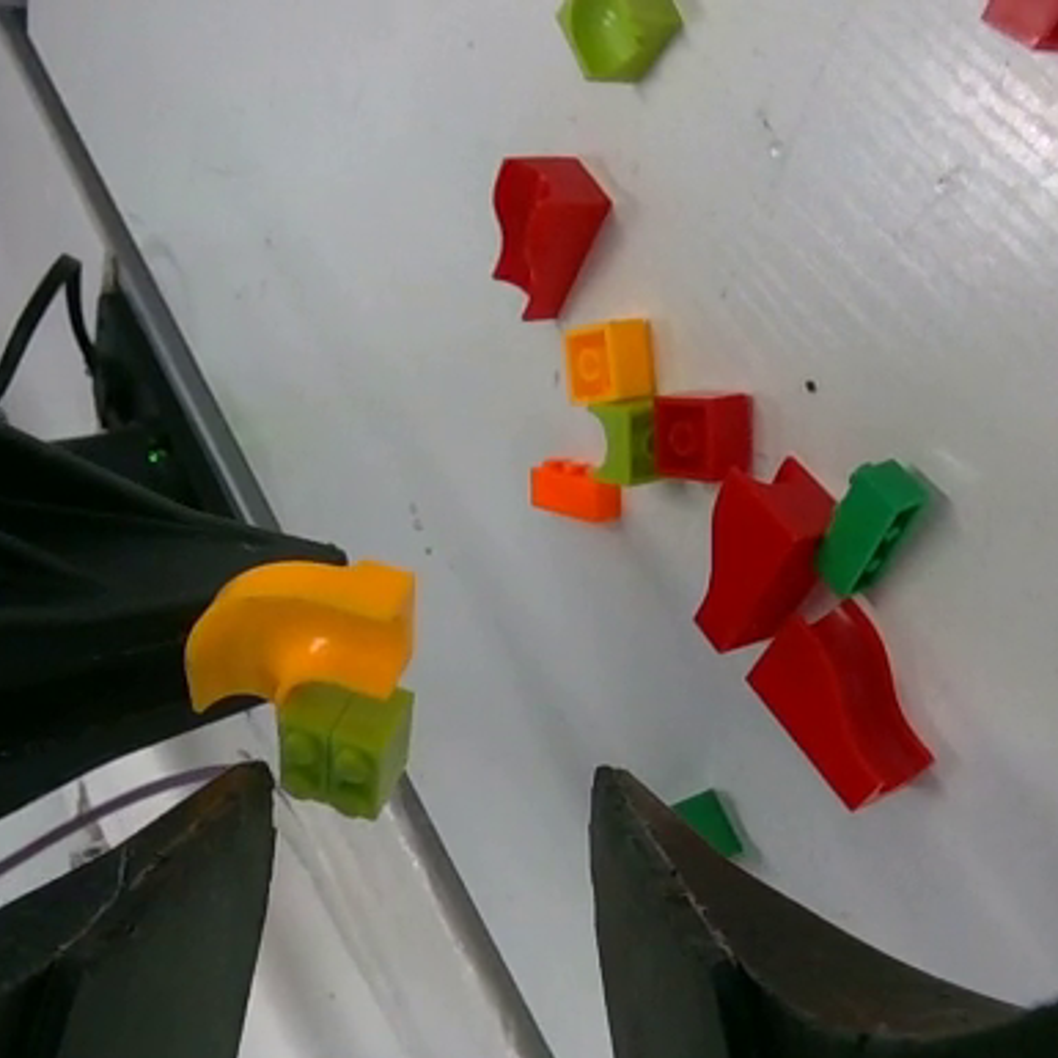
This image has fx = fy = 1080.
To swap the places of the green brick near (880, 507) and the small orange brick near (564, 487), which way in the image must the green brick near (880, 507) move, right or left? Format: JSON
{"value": "left"}
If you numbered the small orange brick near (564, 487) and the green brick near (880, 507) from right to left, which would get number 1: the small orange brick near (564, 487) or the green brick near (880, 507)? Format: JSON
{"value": "the green brick"}
